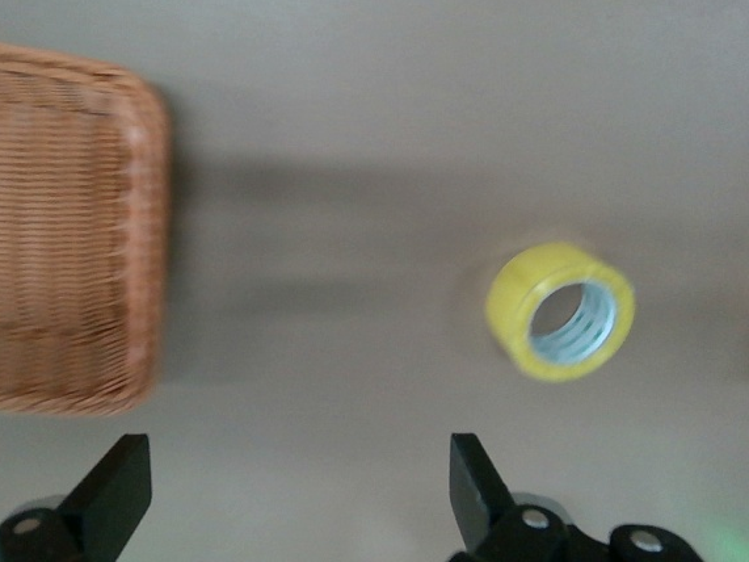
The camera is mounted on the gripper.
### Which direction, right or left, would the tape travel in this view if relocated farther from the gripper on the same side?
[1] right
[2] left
1

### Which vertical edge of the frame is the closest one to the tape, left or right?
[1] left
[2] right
2

